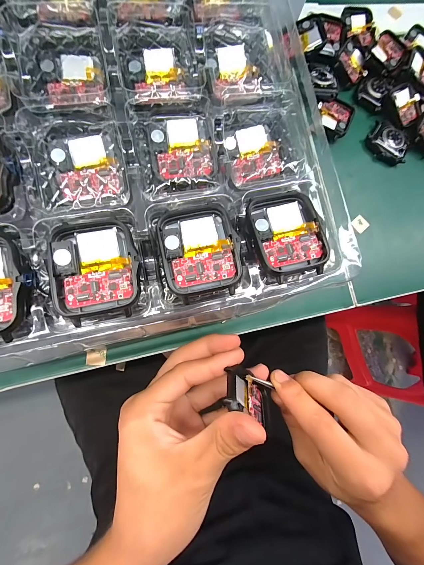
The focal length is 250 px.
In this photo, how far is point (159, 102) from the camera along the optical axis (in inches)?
5.50

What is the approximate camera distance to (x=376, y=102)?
10.82 inches

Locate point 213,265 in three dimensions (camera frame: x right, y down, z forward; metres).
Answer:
(0.001, -0.008, 0.126)

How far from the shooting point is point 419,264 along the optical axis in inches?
10.41

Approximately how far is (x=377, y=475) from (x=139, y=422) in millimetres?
153

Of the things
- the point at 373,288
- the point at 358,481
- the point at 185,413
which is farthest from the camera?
the point at 373,288

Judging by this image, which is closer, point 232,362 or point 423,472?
point 232,362

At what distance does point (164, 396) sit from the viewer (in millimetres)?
167

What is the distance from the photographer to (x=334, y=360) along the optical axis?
102.2 cm

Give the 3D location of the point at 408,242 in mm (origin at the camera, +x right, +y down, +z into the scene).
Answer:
(204, -42, 265)

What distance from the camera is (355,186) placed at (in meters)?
0.269

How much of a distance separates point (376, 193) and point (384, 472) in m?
0.251

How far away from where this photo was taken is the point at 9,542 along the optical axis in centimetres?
85.9

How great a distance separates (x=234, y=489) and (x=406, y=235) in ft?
1.098

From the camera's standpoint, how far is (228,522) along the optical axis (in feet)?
0.875

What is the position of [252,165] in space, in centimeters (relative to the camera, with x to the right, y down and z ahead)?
(2.5, -7.2, 15.6)

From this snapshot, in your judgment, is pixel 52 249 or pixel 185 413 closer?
pixel 52 249

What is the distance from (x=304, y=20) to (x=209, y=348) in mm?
346

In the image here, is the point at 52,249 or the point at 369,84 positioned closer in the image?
the point at 52,249

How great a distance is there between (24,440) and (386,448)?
1.219m

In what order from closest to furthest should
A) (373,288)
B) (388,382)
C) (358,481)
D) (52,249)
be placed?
(52,249) < (358,481) < (373,288) < (388,382)

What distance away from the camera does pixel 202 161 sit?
0.483ft

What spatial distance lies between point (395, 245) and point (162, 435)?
280 millimetres
